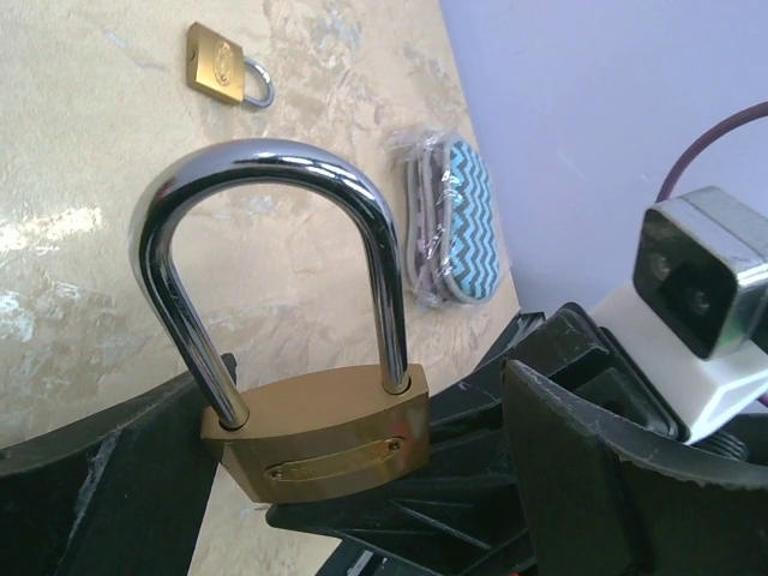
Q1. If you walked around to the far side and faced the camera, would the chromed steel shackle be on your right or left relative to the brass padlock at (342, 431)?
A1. Right.

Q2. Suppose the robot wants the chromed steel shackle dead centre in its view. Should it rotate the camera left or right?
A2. Left.

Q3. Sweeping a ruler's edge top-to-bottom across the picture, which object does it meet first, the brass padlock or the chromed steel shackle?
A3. The chromed steel shackle.

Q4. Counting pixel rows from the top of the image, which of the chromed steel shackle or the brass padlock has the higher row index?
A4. The brass padlock.

